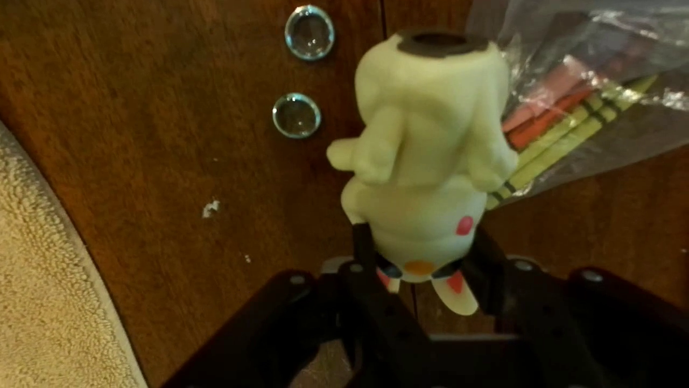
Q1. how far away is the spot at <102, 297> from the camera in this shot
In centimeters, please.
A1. 19.8 cm

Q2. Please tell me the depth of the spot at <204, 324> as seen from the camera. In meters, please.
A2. 0.211 m

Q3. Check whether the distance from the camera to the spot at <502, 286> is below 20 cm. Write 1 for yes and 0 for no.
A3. 1

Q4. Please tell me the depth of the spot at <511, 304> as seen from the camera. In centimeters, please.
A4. 11.0 cm

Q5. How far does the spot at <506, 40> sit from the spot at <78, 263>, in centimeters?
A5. 21.3 cm

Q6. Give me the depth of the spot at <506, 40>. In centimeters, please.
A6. 15.3 cm

